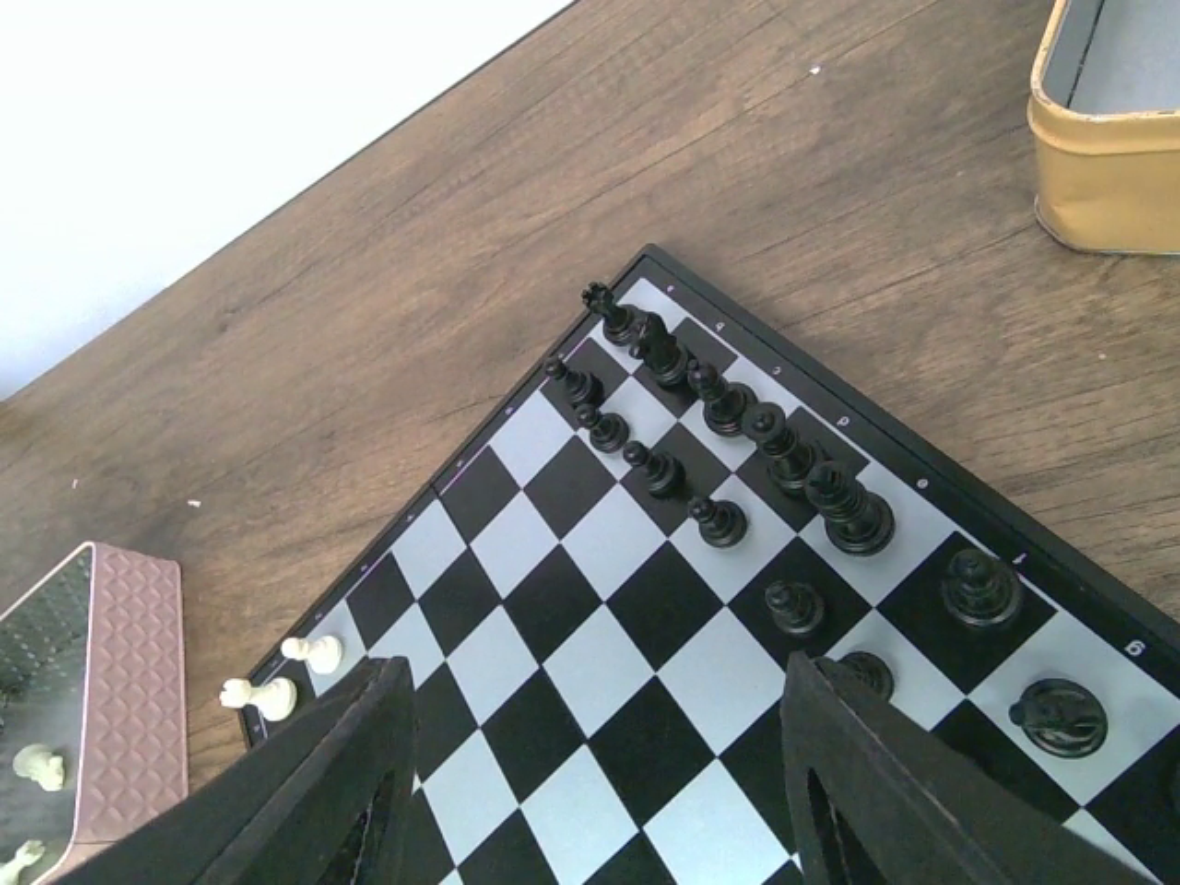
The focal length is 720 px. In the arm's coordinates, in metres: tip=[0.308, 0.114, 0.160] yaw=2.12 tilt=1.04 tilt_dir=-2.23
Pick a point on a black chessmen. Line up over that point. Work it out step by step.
Black chessmen: at (1059, 714)
Where the gripper would land: (862, 770)
Error right in the image ≈ 0.052 m
Error up in the image ≈ 0.008 m
Image right, in the arm's axes = (cos(yaw), sin(yaw)) = (cos(2.12), sin(2.12)) = (-0.522, 0.853)
Image up, in the arm's axes = (-sin(yaw), cos(yaw)) = (-0.853, -0.522)
Move = error right * image right + error up * image up = 0.052 * (-0.522, 0.853) + 0.008 * (-0.853, -0.522) = (-0.034, 0.040) m
New position = tip + move = (0.308, 0.114) + (-0.034, 0.040) = (0.274, 0.154) m
Length of the move = sqrt((-0.034)^2 + 0.040^2) = 0.052 m
Already lined up (within 0.02 m)? 0.052 >= 0.02, so no
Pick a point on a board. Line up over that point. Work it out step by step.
Board: at (596, 653)
Where the gripper would land: (862, 770)
Error right in the image ≈ -0.078 m
Error up in the image ≈ 0.038 m
Image right, in the arm's axes = (cos(yaw), sin(yaw)) = (cos(2.12), sin(2.12)) = (-0.522, 0.853)
Image up, in the arm's axes = (-sin(yaw), cos(yaw)) = (-0.853, -0.522)
Move = error right * image right + error up * image up = -0.078 * (-0.522, 0.853) + 0.038 * (-0.853, -0.522) = (0.008, -0.086) m
New position = tip + move = (0.308, 0.114) + (0.008, -0.086) = (0.316, 0.028) m
Length of the move = sqrt(0.008^2 + (-0.086)^2) = 0.086 m
Already lined up (within 0.02 m)? 0.086 >= 0.02, so no
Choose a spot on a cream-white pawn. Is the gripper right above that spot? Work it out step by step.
Cream-white pawn: at (321, 653)
Where the gripper would land: (862, 770)
Error right in the image ≈ -0.209 m
Error up in the image ≈ 0.051 m
Image right, in the arm's axes = (cos(yaw), sin(yaw)) = (cos(2.12), sin(2.12)) = (-0.522, 0.853)
Image up, in the arm's axes = (-sin(yaw), cos(yaw)) = (-0.853, -0.522)
Move = error right * image right + error up * image up = -0.209 * (-0.522, 0.853) + 0.051 * (-0.853, -0.522) = (0.066, -0.205) m
New position = tip + move = (0.308, 0.114) + (0.066, -0.205) = (0.374, -0.091) m
Length of the move = sqrt(0.066^2 + (-0.205)^2) = 0.215 m
Lined up (within 0.02 m)? 0.215 >= 0.02, so no
